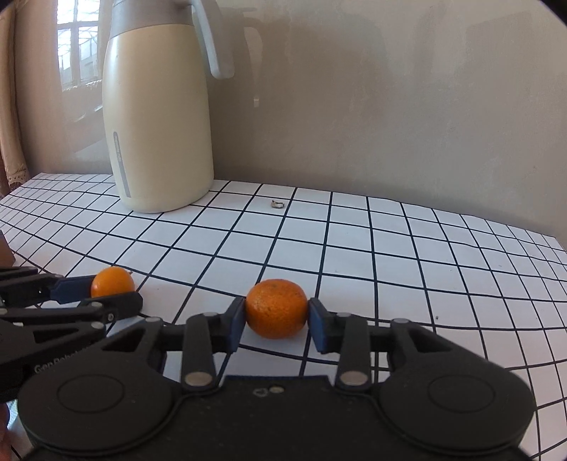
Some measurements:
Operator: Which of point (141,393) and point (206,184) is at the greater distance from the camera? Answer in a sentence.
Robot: Between point (141,393) and point (206,184), the more distant from the lens is point (206,184).
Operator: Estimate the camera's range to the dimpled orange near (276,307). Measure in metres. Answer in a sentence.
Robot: The distance between the camera and the dimpled orange near (276,307) comes out to 0.129 meters.
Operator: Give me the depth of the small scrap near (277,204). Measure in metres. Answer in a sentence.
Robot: In camera coordinates, the small scrap near (277,204) has a depth of 0.308 meters.
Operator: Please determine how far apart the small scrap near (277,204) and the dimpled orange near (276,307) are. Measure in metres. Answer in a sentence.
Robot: Taking depth into account, the small scrap near (277,204) and the dimpled orange near (276,307) are 0.194 meters apart.
